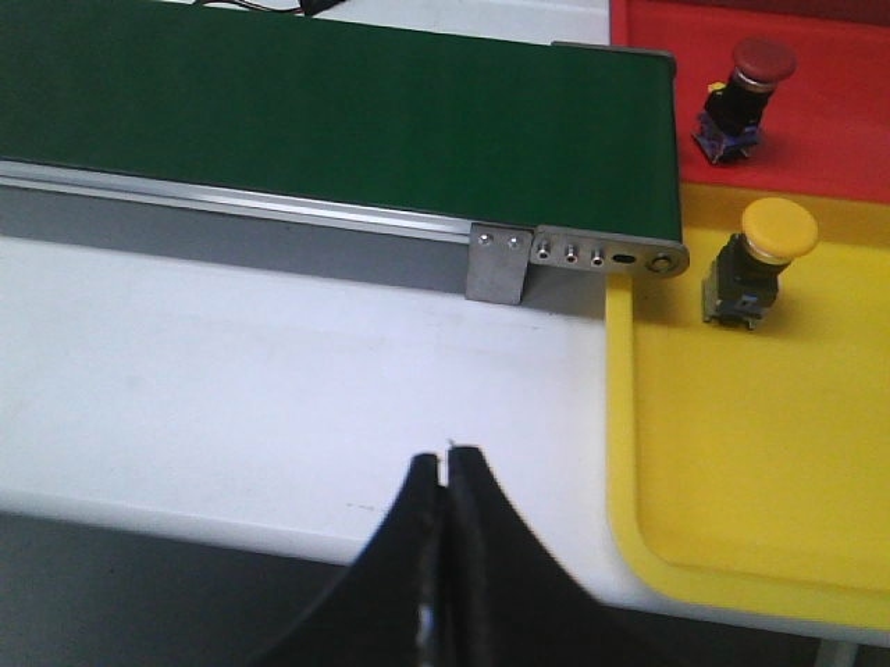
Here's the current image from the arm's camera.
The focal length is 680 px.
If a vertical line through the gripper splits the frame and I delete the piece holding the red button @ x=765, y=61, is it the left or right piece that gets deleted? right
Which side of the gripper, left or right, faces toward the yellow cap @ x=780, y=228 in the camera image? right
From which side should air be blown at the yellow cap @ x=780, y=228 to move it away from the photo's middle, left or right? left
